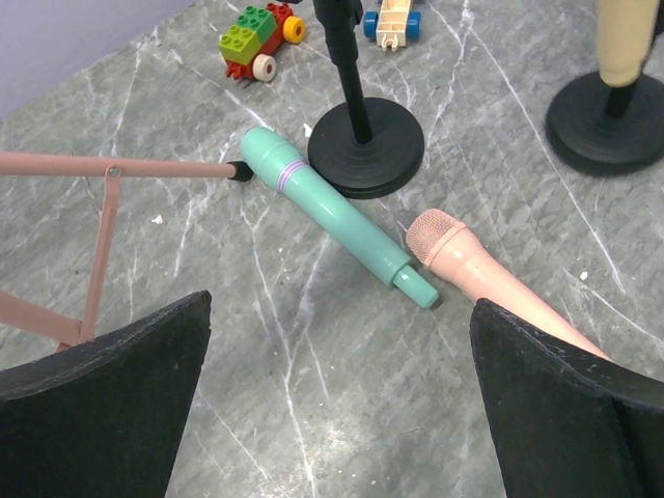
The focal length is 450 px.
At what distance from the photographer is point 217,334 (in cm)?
39.5

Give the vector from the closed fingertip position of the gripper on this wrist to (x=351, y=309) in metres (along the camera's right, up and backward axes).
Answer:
(0.014, -0.033, -0.233)

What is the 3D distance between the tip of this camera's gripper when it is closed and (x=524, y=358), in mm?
66

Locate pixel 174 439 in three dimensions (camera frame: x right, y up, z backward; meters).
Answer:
(-0.043, -0.053, -0.125)

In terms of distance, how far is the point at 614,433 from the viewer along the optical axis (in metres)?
0.063

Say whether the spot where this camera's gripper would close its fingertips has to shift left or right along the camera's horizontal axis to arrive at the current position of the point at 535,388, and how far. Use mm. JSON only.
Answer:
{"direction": "right", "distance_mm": 40}

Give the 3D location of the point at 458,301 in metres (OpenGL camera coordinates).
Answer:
(0.106, -0.044, -0.368)

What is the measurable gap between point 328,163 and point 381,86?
0.394 feet

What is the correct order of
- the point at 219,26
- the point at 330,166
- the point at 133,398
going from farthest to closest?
1. the point at 219,26
2. the point at 330,166
3. the point at 133,398

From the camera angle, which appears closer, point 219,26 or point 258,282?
point 258,282

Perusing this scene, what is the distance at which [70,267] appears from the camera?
1.490ft

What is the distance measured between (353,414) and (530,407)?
0.270m

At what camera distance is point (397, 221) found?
40.9cm

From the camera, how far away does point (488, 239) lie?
38.6cm

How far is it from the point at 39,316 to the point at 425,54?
44.1 centimetres

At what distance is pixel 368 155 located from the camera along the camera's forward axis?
42.6 centimetres

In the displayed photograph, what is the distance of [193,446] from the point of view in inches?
14.12

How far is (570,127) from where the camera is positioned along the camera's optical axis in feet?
1.282

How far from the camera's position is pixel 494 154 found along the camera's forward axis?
421 mm

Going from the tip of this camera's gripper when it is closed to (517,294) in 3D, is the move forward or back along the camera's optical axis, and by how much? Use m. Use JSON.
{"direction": "forward", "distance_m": 0.178}

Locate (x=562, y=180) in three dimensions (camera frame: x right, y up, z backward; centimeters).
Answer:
(21.2, 6.3, -39.7)

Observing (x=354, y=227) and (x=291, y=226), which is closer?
(x=354, y=227)

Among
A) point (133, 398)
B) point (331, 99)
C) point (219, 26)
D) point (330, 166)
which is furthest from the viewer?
point (219, 26)

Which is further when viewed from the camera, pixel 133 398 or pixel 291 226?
pixel 291 226

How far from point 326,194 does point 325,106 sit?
137 mm

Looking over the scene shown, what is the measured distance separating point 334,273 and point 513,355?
0.297m

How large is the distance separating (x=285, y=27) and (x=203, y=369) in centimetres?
38.3
